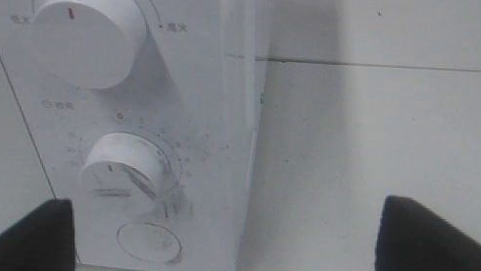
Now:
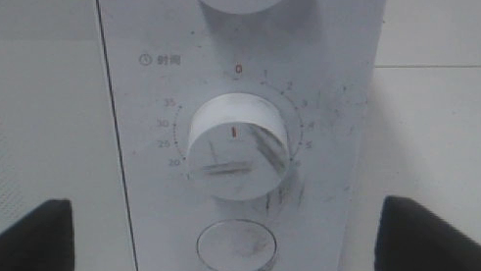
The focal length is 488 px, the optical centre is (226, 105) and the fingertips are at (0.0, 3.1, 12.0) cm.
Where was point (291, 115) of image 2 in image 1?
[169, 151]
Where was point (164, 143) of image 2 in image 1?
[74, 163]
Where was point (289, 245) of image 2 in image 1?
[190, 245]
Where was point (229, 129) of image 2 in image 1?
[106, 166]
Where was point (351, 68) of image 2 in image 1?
[208, 121]
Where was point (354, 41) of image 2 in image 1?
[206, 103]
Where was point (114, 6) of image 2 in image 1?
[14, 66]
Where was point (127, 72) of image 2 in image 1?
[35, 111]
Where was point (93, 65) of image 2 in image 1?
[9, 104]
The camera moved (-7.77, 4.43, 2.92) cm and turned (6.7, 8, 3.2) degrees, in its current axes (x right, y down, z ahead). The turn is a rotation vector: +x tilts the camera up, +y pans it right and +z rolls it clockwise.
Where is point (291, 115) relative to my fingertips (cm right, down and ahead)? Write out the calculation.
In image 1: (169, 151)
Lens distortion: small
Corrected for the turn = (169, 151) rotated by (-6.7, -8, -3.2) degrees = (101, 217)
Parallax in x = 101 - 291 = -190 px
Pixels from centre = 101 - 226 = -125 px
Depth = (focal length * move right - pixels from centre * move ahead) / parallax = (488 * (-7.77) - (-125) * 2.92) / (-190) = (-3791.76 - (-365)) / (-190) = -3426.76 / (-190) = 18.0 cm
Right of the camera = (x - centre x) * depth / focal length = (291 - 226) * 18.0 / 488 = 2.4 cm
Down from the camera = (y - centre y) * depth / focal length = (115 - 105) * 18.0 / 488 = 0.4 cm
From the fingertips = (right, down, depth) - fingertips = (2.4, 0.4, 18.0) - (0.0, 3.1, 12.0) = (2.4, -2.7, 6.0) cm
Between the fingers? no
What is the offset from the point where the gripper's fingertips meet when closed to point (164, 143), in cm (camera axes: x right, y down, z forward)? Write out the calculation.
In image 1: (74, 163)
Lens distortion: small
Corrected for the turn = (74, 163) rotated by (-6.7, -8, -3.2) degrees = (-4, 238)
Parallax in x = -4 - 164 = -168 px
Pixels from centre = -4 - 226 = -230 px
Depth = (focal length * move right - pixels from centre * move ahead) / parallax = (488 * (-7.77) - (-230) * 2.92) / (-168) = (-3791.76 - (-671.6)) / (-168) = -3120.16 / (-168) = 18.6 cm
Right of the camera = (x - centre x) * depth / focal length = (164 - 226) * 18.6 / 488 = -2.4 cm
Down from the camera = (y - centre y) * depth / focal length = (143 - 105) * 18.6 / 488 = 1.4 cm
From the fingertips = (right, down, depth) - fingertips = (-2.4, 1.4, 18.6) - (0.0, 3.1, 12.0) = (-2.4, -1.7, 6.6) cm
Between the fingers? no
